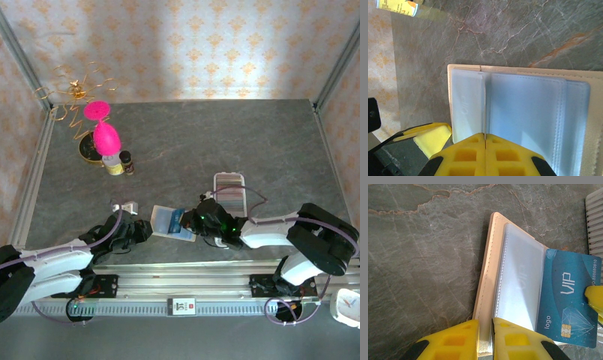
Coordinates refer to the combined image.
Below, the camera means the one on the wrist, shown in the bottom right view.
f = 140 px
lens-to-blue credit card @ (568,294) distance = 13.3 centimeters
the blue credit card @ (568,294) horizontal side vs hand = right
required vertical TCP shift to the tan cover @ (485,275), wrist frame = 2.7 centimeters up
